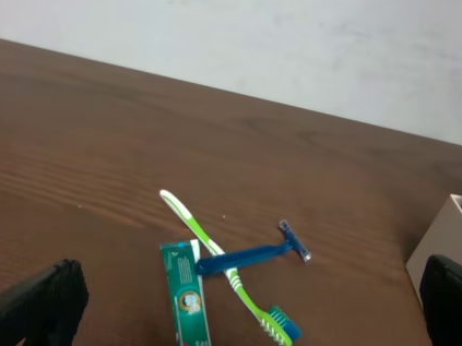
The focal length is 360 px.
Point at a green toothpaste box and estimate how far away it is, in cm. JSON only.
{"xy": [180, 252], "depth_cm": 29.4}
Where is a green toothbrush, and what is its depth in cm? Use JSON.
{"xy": [272, 319], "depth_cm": 26.0}
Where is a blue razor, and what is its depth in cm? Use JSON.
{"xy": [214, 264], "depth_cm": 28.6}
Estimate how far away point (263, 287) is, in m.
0.294
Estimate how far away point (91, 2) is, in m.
0.575
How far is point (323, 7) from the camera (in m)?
0.530
